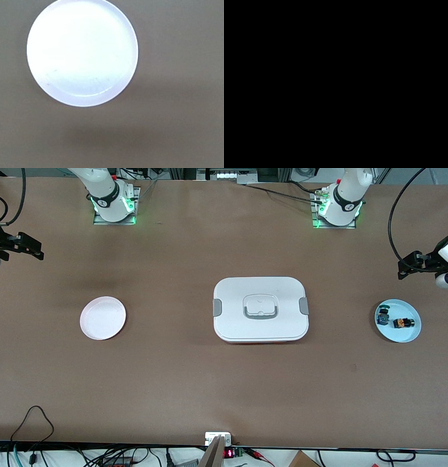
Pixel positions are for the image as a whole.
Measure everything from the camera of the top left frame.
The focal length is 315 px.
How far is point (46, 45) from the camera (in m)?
0.530
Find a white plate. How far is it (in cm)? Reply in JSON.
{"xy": [82, 51], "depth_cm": 53.3}
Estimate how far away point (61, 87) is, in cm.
54.7
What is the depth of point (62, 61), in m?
0.538
